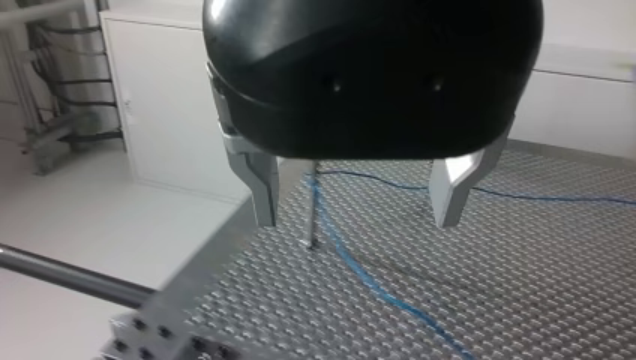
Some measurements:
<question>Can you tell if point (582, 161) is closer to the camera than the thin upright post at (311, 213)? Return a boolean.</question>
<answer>false</answer>
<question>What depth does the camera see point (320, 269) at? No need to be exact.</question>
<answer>Point (320, 269) lies at roughly 57 centimetres from the camera.</answer>
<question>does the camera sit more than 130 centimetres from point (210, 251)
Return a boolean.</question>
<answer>false</answer>
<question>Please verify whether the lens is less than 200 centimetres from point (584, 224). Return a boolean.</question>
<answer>true</answer>
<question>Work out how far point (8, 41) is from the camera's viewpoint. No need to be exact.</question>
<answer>Looking through the camera, point (8, 41) is about 175 centimetres away.</answer>
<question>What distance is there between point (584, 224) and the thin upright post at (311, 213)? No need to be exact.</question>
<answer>In the real scene, point (584, 224) and the thin upright post at (311, 213) are separated by 42 centimetres, point to point.</answer>
